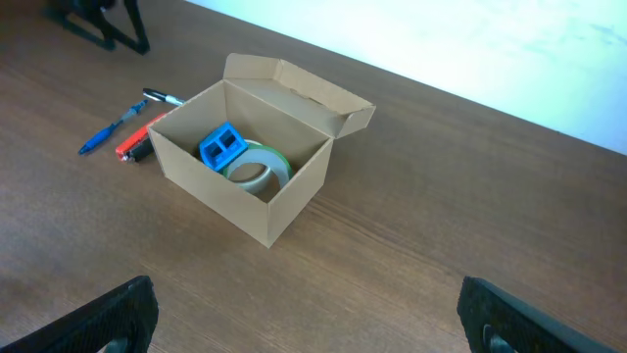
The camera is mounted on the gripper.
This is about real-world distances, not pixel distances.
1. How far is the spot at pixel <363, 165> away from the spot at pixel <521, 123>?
Around 376 mm.
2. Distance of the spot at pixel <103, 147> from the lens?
Depth: 489 mm.
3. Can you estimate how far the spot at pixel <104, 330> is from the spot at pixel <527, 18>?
They're about 700 mm apart.
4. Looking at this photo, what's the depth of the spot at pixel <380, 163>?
Roughly 532 mm.
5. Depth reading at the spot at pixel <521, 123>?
It's roughly 645 mm from the lens.
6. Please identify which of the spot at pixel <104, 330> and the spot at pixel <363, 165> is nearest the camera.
The spot at pixel <104, 330> sits closer.
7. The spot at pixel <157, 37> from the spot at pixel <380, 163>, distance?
Around 561 mm.
